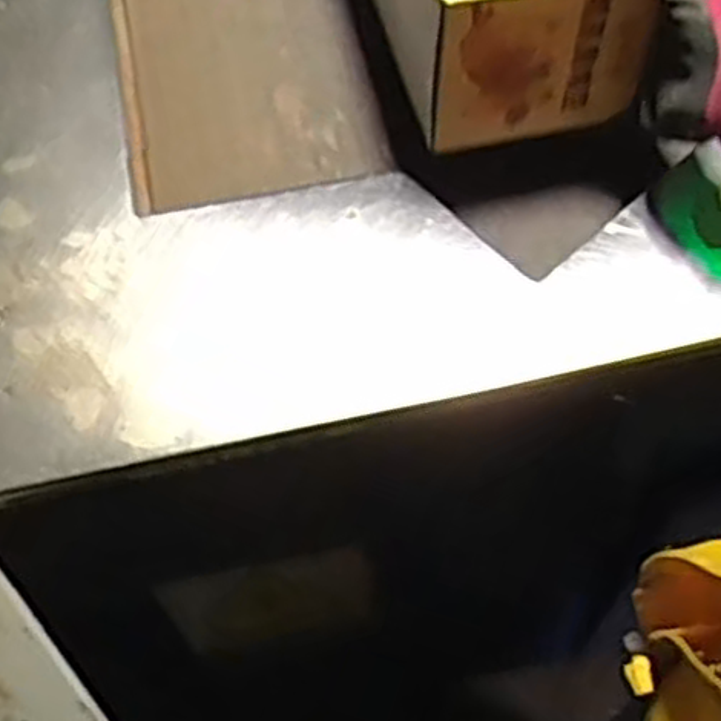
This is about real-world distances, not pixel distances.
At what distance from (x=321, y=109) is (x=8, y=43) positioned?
21.0 cm

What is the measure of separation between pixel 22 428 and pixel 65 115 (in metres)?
0.212

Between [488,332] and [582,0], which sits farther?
[488,332]

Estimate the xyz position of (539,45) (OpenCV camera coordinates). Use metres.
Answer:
(0.097, -0.171, 0.562)

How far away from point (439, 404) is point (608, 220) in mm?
164

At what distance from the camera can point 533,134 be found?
635 millimetres

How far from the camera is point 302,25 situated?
72.4cm

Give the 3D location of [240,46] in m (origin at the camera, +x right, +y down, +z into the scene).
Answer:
(-0.085, -0.220, 0.736)

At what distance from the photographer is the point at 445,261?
61.3cm

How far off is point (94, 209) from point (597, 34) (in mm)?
309

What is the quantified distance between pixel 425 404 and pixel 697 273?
180 millimetres

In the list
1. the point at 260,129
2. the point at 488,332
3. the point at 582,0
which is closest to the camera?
the point at 582,0

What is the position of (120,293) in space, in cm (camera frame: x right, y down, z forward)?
(-13.6, -3.8, 61.1)

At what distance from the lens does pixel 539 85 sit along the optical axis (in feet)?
1.940

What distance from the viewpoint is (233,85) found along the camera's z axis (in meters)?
0.721

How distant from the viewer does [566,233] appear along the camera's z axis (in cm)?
65.2

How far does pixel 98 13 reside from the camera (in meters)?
0.723

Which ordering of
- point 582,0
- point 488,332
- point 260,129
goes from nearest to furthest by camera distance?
point 582,0 < point 488,332 < point 260,129

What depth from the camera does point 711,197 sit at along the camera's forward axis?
0.621 metres

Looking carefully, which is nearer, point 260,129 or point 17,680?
point 17,680

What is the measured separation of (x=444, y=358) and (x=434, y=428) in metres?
0.041

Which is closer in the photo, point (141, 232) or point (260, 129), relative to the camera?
point (141, 232)

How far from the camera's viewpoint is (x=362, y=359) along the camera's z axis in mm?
602
